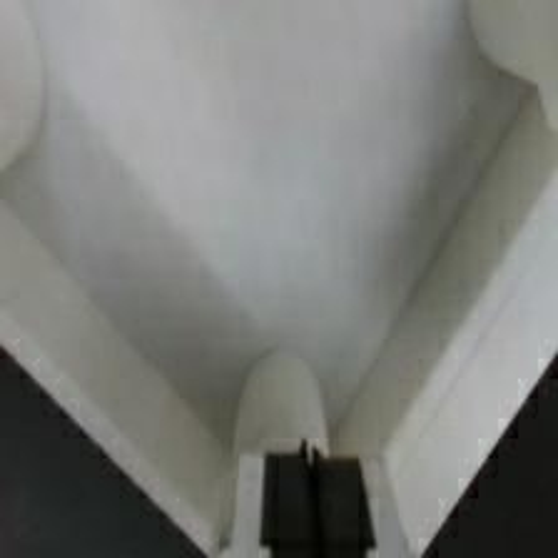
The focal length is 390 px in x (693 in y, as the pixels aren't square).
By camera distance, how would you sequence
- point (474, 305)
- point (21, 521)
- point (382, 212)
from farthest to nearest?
point (21, 521)
point (382, 212)
point (474, 305)

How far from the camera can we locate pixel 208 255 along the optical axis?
5.32 inches

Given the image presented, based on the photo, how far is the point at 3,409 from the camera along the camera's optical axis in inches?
5.80

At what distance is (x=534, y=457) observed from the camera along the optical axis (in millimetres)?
161

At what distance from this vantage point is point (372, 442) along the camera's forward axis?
0.130m

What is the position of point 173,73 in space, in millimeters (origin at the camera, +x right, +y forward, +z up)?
(-34, 122, 35)

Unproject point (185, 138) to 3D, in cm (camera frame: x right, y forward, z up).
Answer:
(-3.1, 12.6, 2.5)

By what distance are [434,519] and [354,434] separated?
29 mm

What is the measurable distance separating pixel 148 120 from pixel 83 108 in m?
0.020

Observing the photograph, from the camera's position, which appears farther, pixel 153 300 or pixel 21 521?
pixel 21 521

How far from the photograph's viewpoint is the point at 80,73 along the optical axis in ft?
0.396

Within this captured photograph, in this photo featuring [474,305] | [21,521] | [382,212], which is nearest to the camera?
[474,305]

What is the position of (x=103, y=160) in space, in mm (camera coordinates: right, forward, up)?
(-58, 127, 21)

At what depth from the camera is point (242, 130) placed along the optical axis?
12.6 centimetres

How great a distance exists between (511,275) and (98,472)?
150 millimetres

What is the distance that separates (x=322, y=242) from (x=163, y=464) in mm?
67

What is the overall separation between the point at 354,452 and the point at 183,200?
0.248 ft

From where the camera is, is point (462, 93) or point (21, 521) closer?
point (462, 93)

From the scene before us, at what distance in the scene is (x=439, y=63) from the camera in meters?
0.124

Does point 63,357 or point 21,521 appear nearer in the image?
point 63,357

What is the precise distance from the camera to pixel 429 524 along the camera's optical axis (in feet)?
0.427

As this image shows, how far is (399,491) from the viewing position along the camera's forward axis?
127 millimetres
